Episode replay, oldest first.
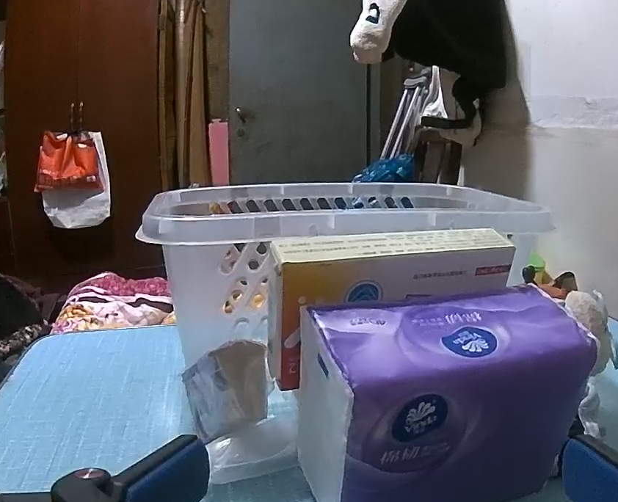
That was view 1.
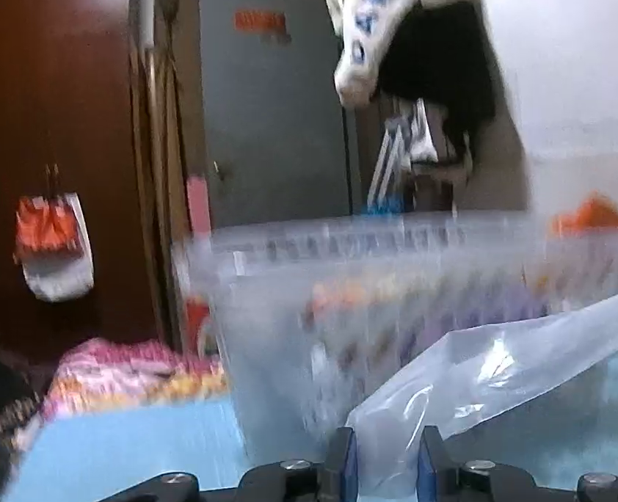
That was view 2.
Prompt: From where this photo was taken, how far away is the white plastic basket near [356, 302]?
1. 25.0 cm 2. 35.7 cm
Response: 1.

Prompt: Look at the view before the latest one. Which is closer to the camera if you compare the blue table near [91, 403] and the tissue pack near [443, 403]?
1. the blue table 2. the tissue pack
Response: 2.

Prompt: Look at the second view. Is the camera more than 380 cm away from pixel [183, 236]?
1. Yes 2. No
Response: 2.

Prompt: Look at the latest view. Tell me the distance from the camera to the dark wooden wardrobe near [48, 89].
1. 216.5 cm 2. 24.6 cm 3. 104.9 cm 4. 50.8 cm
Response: 1.

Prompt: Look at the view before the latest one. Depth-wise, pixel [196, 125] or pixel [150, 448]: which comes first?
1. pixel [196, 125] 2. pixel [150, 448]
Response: 2.

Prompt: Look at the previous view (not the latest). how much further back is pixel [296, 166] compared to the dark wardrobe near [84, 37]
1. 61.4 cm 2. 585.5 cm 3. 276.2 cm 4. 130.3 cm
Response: 1.

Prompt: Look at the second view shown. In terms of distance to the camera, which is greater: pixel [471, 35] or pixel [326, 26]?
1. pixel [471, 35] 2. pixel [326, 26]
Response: 2.

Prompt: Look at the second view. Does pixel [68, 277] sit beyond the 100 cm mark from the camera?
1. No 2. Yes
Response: 2.

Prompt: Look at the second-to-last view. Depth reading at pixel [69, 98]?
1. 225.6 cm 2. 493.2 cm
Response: 1.

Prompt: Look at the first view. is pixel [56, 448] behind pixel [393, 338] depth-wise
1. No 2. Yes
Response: 2.

